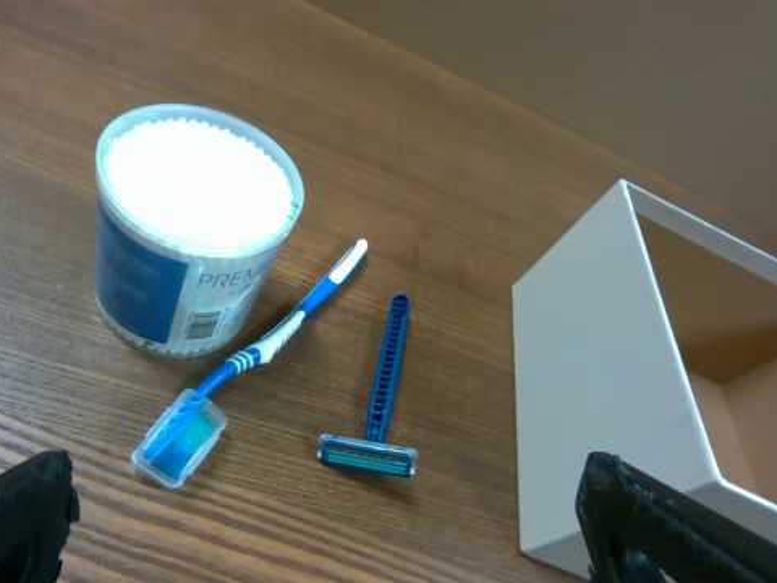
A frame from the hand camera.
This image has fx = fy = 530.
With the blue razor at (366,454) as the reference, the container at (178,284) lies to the left in the picture.
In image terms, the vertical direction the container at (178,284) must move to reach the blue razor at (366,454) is down.
